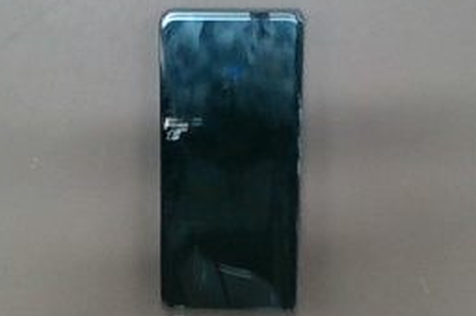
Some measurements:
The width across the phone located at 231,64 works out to 68 millimetres.
